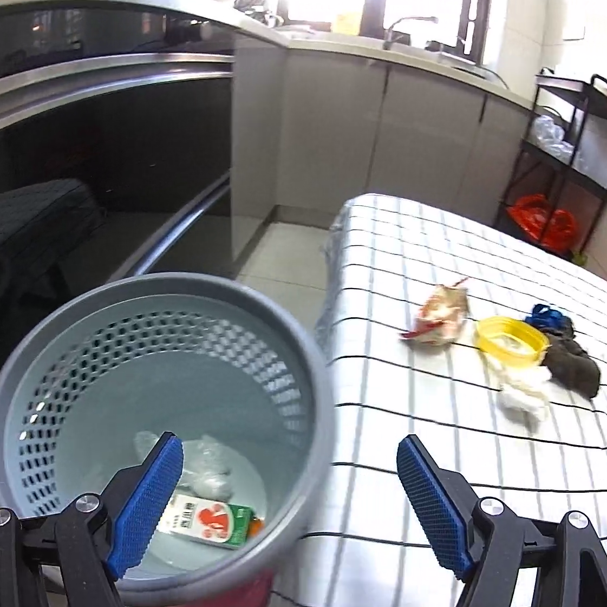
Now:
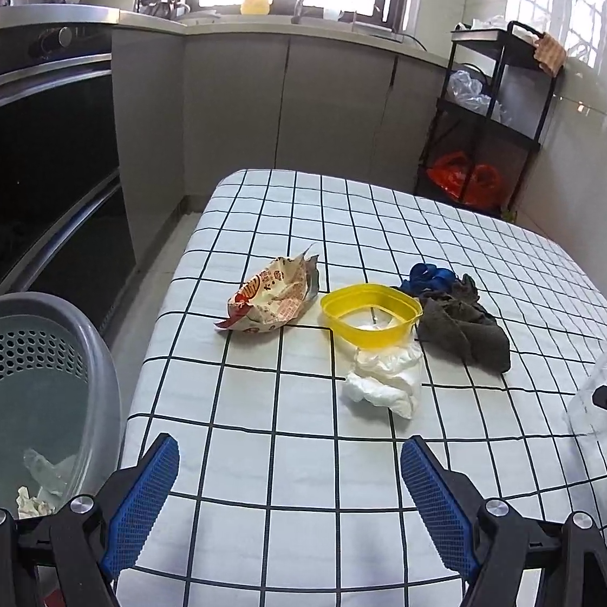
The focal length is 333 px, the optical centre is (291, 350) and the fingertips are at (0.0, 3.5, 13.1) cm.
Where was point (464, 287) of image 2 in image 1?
[567, 327]
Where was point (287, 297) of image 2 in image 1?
[447, 318]
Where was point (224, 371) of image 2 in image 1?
[413, 374]
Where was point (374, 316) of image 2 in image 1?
[507, 343]
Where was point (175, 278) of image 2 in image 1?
[347, 287]
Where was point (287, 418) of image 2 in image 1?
[464, 416]
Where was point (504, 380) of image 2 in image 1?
[593, 404]
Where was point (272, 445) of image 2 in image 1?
[457, 436]
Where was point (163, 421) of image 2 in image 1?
[373, 410]
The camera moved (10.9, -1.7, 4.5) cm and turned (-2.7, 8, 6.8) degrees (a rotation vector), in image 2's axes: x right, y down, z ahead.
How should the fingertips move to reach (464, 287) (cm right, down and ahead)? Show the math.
In image 1: (567, 327)
Lens distortion: too large to triangulate
Estimated depth ≈ 29.9 cm
Right of the camera ≈ 17.5 cm
Down from the camera ≈ -6.4 cm
Offset = (right, down, depth) − fingertips = (17.5, -6.4, 29.9) − (0.0, 3.5, 13.1) = (17.5, -9.9, 16.8) cm
If I closed now, would that point be between the fingertips? no
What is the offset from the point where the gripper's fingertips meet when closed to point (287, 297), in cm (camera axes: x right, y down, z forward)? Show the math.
In image 1: (447, 318)
Lens distortion: too large to triangulate
Estimated depth ≈ 27.2 cm
Right of the camera = (x − centre x) × depth / focal length = (287 − 291) × 27.2 / 333 = -0.3 cm
Down from the camera = (y − centre y) × depth / focal length = (297 − 350) × 27.2 / 333 = -4.3 cm
Offset = (right, down, depth) − fingertips = (-0.3, -4.3, 27.2) − (0.0, 3.5, 13.1) = (-0.3, -7.8, 14.1) cm
If I closed now, would that point be between the fingertips? no
